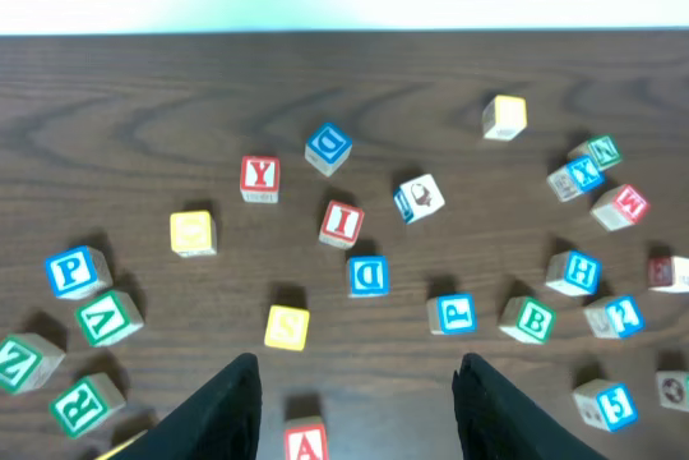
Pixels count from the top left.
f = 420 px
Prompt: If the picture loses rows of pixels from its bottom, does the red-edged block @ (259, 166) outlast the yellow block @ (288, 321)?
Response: yes

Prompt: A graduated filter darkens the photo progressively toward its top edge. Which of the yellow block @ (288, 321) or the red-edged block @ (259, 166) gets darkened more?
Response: the red-edged block

